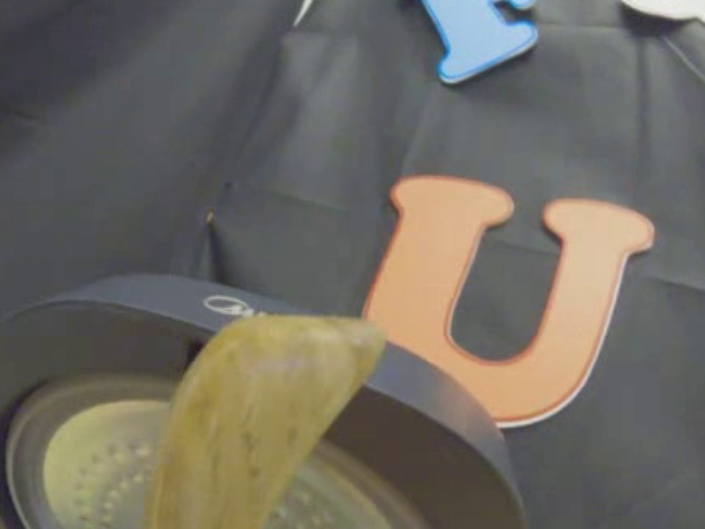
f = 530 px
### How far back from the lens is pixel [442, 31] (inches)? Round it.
Approximately 26 inches.

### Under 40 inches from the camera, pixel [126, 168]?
Yep.

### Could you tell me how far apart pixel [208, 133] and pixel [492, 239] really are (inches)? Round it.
Approximately 17 inches.

